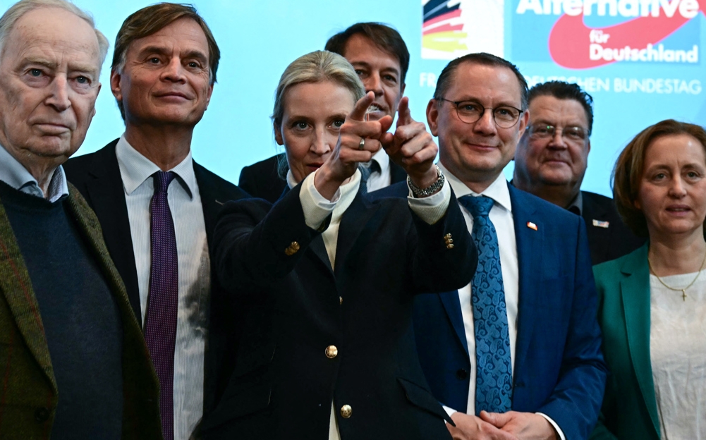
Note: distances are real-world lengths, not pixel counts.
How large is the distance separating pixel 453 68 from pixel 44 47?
48.1 inches

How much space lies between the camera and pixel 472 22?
4.83 m

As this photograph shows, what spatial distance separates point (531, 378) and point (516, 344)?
0.10 metres

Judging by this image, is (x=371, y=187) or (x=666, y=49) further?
(x=666, y=49)

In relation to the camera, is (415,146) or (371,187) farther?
(371,187)

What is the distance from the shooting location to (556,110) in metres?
3.61

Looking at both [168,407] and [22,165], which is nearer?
[22,165]

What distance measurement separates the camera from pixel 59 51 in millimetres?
1929

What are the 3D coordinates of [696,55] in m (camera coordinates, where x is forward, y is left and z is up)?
(4.81, -1.90, 0.91)

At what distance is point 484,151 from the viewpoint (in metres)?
2.53

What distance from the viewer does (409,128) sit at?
181cm

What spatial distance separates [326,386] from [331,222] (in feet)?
1.30

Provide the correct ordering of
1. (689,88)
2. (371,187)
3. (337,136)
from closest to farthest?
1. (337,136)
2. (371,187)
3. (689,88)

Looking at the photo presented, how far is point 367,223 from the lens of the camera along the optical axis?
2.09 m

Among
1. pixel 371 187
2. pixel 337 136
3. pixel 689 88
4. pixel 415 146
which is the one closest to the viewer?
pixel 415 146

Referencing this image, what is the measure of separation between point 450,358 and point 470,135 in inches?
25.5

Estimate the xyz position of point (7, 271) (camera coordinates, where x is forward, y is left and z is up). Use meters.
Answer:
(1.72, 0.65, -0.10)

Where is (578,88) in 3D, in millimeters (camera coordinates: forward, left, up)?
(3730, -962, 561)

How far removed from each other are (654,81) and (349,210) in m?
3.25

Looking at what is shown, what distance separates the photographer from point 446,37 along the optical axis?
4.81 m

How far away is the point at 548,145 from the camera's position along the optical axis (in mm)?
3545

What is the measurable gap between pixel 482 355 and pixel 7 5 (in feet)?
11.3

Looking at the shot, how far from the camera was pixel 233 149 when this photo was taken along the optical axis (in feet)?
15.3
